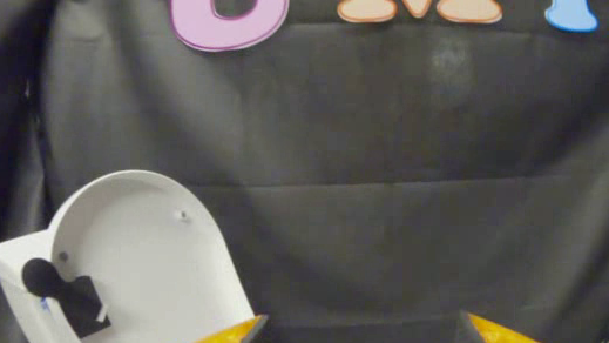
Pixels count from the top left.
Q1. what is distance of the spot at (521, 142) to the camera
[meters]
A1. About 0.748m from the camera.

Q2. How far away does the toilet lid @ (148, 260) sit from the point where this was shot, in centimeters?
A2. The camera is 51.7cm from the toilet lid @ (148, 260).

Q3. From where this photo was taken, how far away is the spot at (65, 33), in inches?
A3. Maybe 29.4in.

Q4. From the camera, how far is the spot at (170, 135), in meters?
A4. Its depth is about 0.789m.

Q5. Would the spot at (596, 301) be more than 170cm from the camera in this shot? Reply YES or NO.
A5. NO

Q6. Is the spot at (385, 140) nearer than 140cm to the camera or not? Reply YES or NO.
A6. YES

